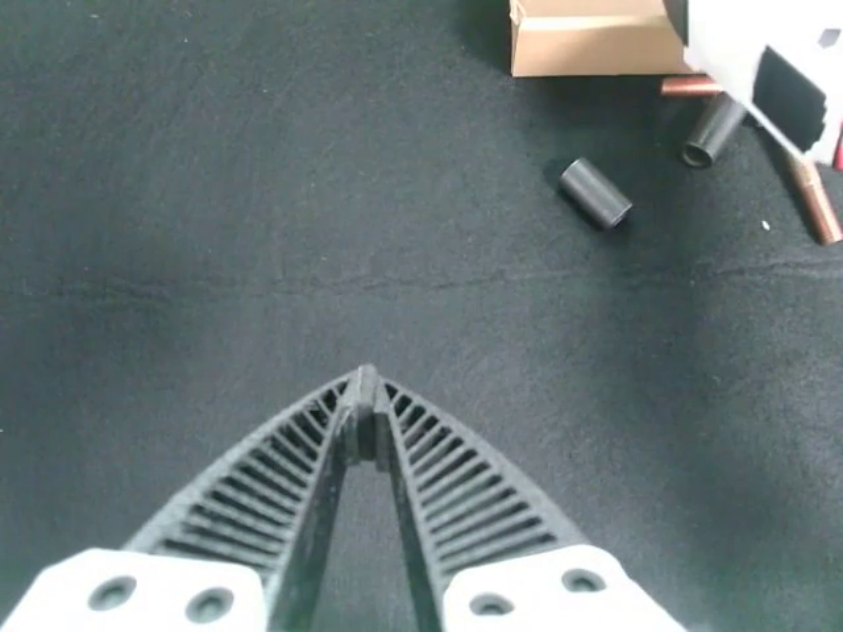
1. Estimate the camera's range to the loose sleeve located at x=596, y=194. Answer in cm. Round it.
28 cm
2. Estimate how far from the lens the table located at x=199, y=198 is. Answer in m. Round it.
0.31 m
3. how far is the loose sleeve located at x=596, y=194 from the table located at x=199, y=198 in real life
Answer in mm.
198 mm
